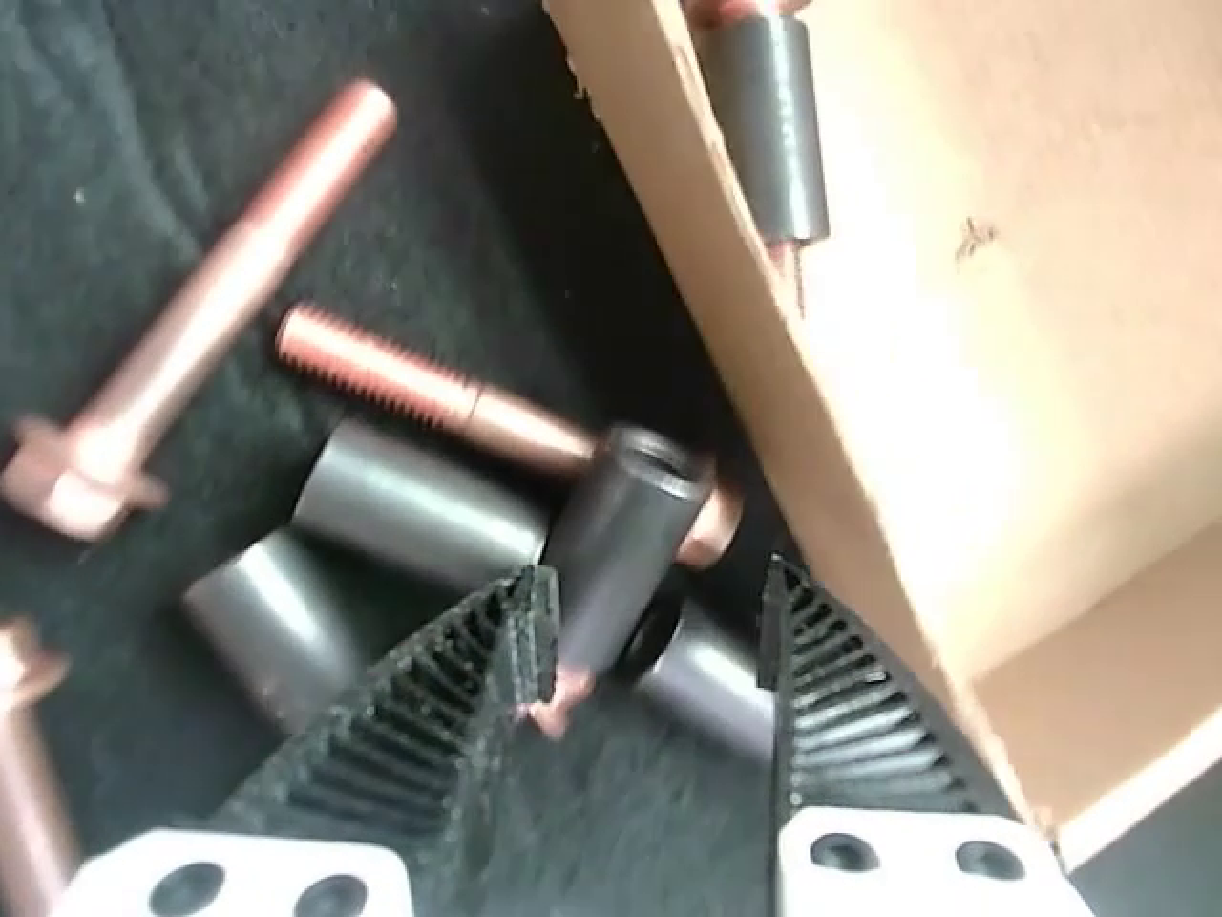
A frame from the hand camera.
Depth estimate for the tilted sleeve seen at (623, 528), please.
approximately 4.6 in
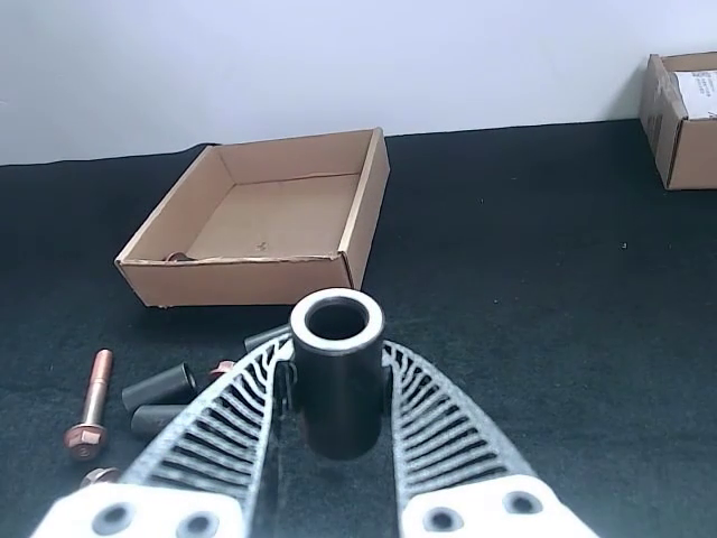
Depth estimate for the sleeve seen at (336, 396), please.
approximately 4.3 in
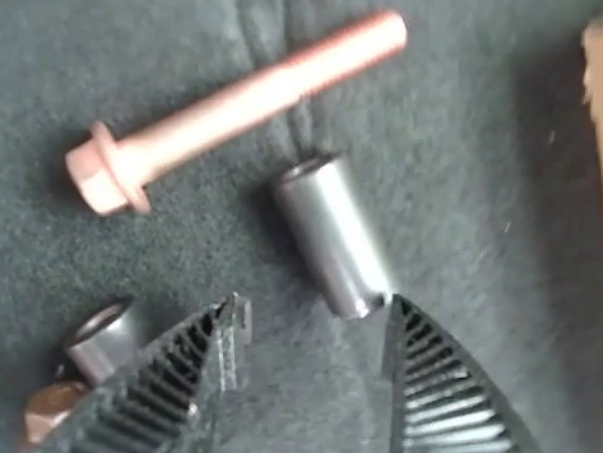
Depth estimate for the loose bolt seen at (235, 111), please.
approximately 4.5 in
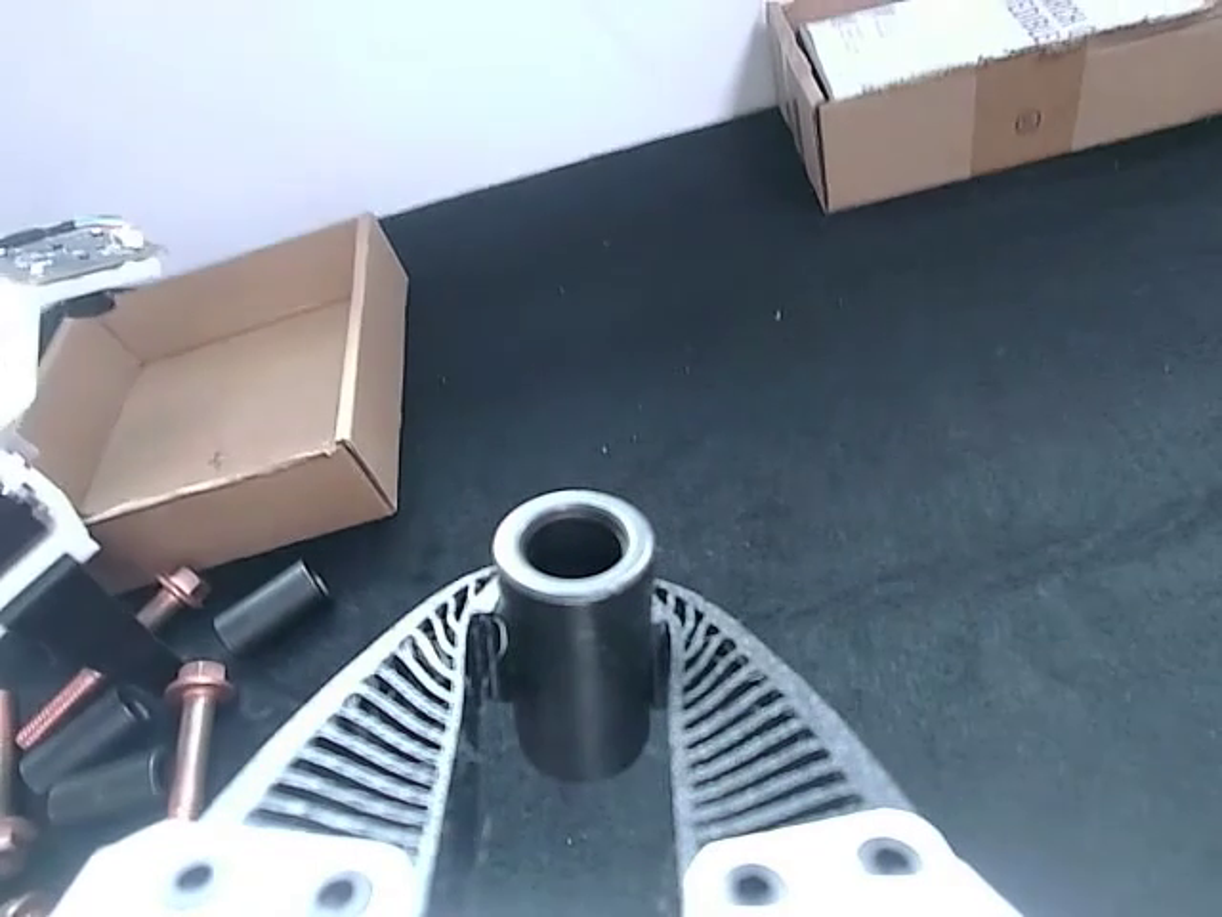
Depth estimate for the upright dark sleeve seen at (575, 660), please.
approximately 4.2 in
